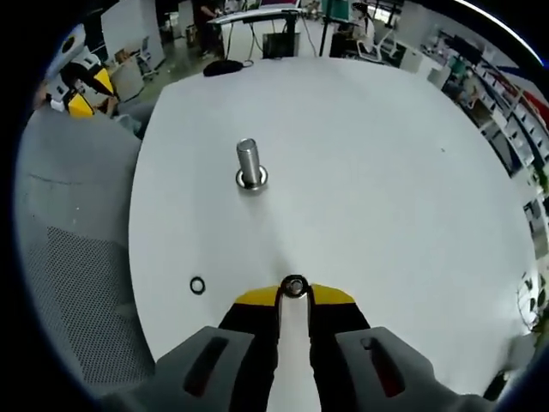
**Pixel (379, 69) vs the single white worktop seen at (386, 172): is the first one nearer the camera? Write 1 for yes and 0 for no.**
0

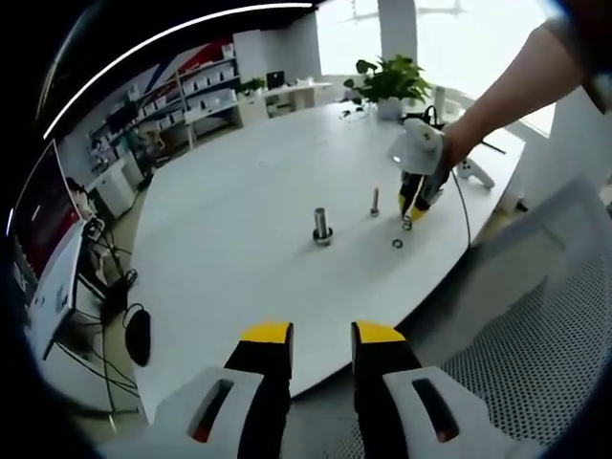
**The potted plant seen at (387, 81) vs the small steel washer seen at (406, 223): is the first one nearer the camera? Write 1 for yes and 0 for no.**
0

